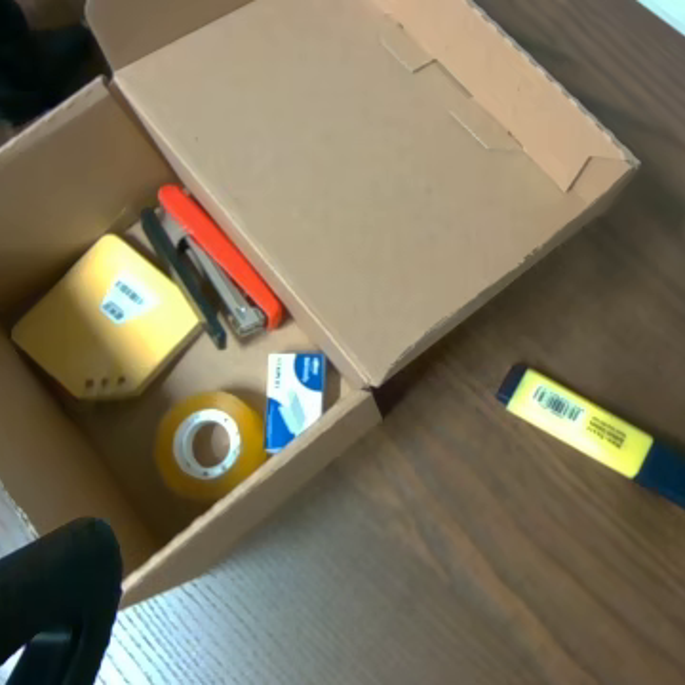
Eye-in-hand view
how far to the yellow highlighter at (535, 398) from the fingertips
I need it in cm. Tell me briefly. 24.3 cm away.
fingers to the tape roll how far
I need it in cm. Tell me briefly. My estimate: 25.1 cm.
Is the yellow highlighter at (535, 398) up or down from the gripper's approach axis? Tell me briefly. Move the gripper down.
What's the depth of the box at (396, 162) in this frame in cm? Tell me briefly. 27.9 cm from the camera.
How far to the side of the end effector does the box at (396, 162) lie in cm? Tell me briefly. Looks like 0.7 cm left.
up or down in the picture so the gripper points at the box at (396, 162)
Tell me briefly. Move up in the image.
